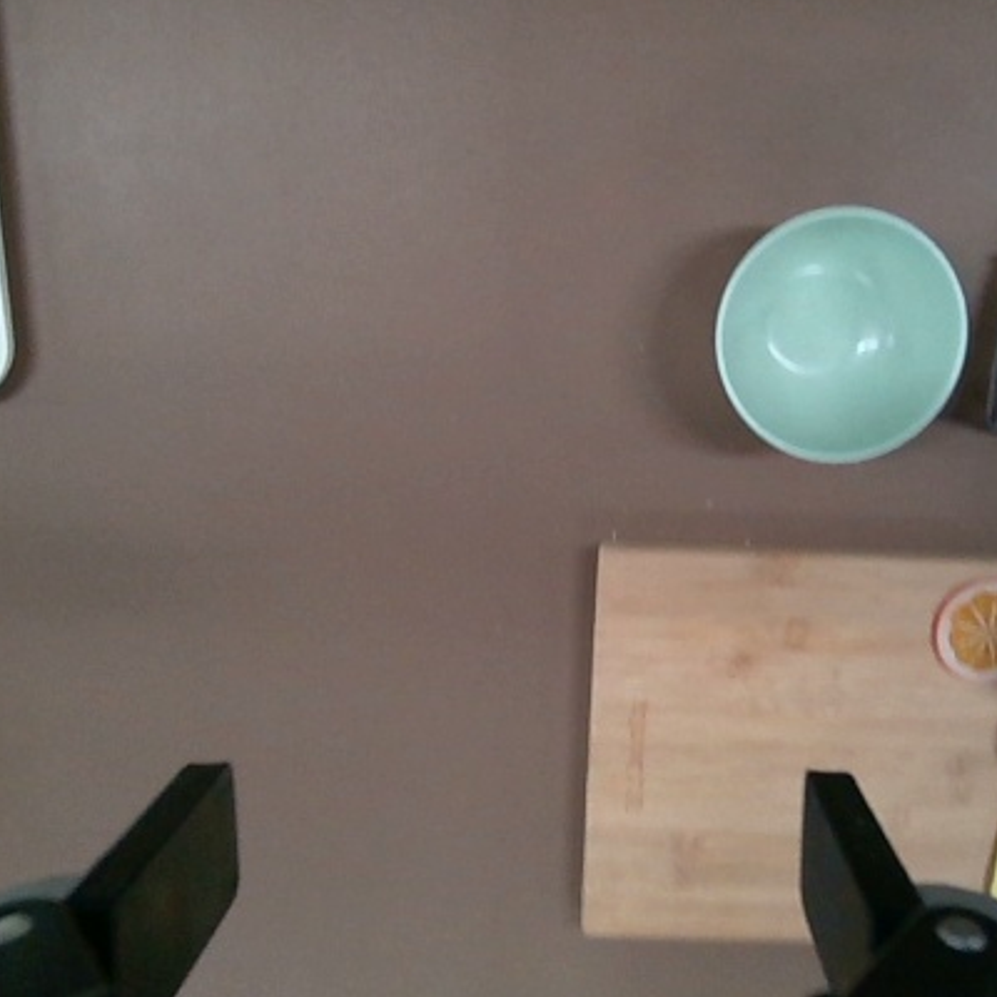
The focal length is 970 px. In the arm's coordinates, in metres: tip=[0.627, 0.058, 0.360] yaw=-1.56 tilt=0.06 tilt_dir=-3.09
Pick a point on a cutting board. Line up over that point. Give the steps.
Cutting board: pixel (748, 669)
Spot straight below the gripper: (563, 439)
Error right in the image: about 0.100 m
Error up in the image: about -0.128 m
Image right, in the arm's axes = (cos(yaw), sin(yaw)) = (cos(-1.56), sin(-1.56)) = (0.011, -1.000)
Image up, in the arm's axes = (-sin(yaw), cos(yaw)) = (1.000, 0.011)
Move = error right * image right + error up * image up = 0.100 * (0.011, -1.000) + (-0.128) * (1.000, 0.011) = (-0.127, -0.101) m
Goal = tip + move = (0.627, 0.058) + (-0.127, -0.101) = (0.500, -0.043) m
Distance to move = sqrt((-0.127)^2 + (-0.101)^2) = 0.162 m
Already lined up (within 0.02 m)? 0.162 >= 0.02, so no
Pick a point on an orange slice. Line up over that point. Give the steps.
Orange slice: pixel (988, 624)
Spot straight below the gripper: (563, 439)
Error right in the image: about 0.230 m
Error up in the image: about -0.102 m
Image right, in the arm's axes = (cos(yaw), sin(yaw)) = (cos(-1.56), sin(-1.56)) = (0.011, -1.000)
Image up, in the arm's axes = (-sin(yaw), cos(yaw)) = (1.000, 0.011)
Move = error right * image right + error up * image up = 0.230 * (0.011, -1.000) + (-0.102) * (1.000, 0.011) = (-0.099, -0.231) m
Goal = tip + move = (0.627, 0.058) + (-0.099, -0.231) = (0.528, -0.173) m
Distance to move = sqrt((-0.099)^2 + (-0.231)^2) = 0.251 m
Already lined up (within 0.02 m)? 0.251 >= 0.02, so no
